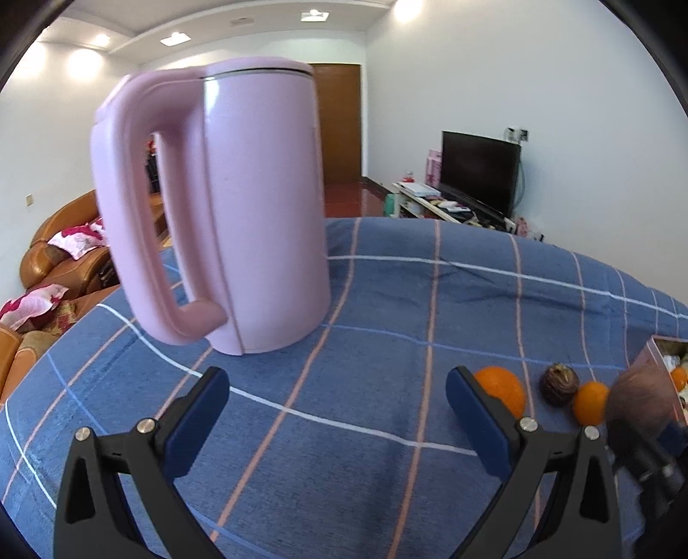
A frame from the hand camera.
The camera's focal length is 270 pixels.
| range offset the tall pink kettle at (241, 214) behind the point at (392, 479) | 0.027 m |
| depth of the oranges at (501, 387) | 0.130 m |
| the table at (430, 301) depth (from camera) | 0.241 m |
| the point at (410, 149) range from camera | 2.435 m |
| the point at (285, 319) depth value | 0.202 m |
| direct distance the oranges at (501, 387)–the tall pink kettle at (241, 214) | 0.189 m |
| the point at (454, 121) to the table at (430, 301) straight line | 2.152 m |
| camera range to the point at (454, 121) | 1.627 m |
